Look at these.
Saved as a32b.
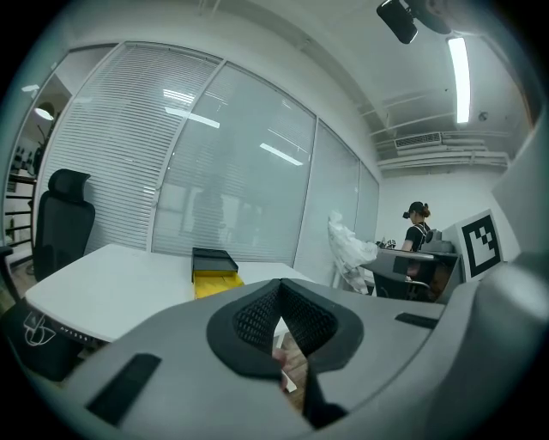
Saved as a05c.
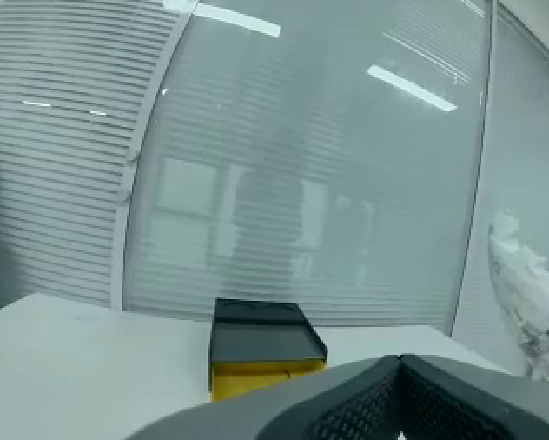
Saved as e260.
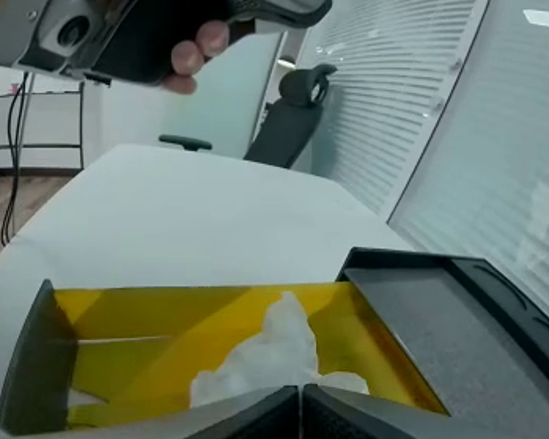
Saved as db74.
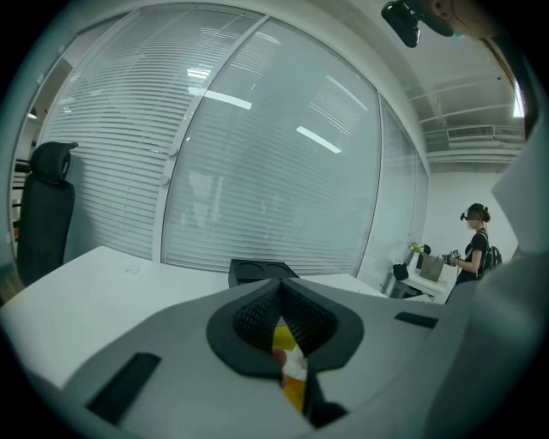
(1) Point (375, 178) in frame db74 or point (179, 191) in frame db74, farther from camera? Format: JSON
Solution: {"value": "point (375, 178) in frame db74"}
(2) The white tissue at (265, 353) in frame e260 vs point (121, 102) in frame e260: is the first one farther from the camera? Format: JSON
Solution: {"value": false}
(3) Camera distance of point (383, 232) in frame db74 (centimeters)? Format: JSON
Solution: {"value_cm": 83.2}
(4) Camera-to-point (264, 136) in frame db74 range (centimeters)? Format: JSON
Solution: {"value_cm": 44.0}
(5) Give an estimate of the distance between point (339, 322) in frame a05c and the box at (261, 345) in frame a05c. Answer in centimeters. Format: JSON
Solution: {"value_cm": 34.7}
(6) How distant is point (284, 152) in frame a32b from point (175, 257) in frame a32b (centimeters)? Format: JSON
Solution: {"value_cm": 107.6}
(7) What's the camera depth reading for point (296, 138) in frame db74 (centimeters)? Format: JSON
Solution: {"value_cm": 48.5}
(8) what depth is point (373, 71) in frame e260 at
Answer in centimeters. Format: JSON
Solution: {"value_cm": 64.3}
